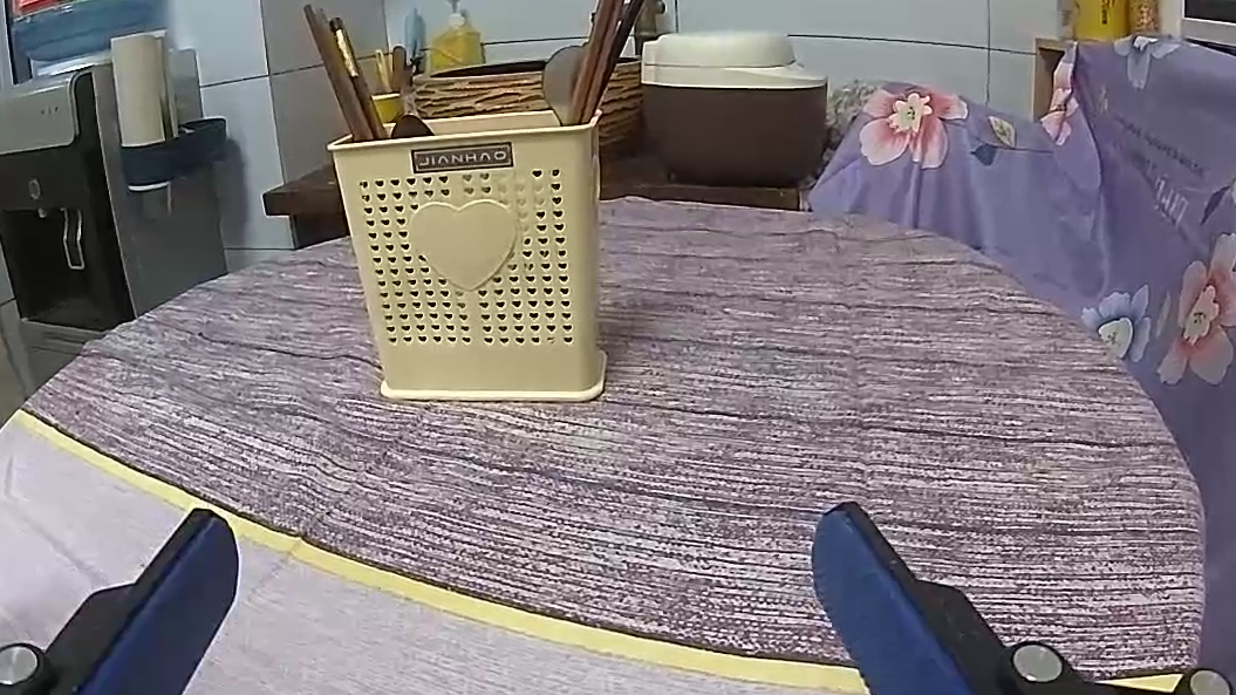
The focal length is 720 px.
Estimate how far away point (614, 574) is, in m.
0.272
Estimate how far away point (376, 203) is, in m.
0.376
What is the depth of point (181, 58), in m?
1.068
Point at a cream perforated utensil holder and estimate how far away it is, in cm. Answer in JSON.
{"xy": [473, 224], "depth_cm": 37.1}
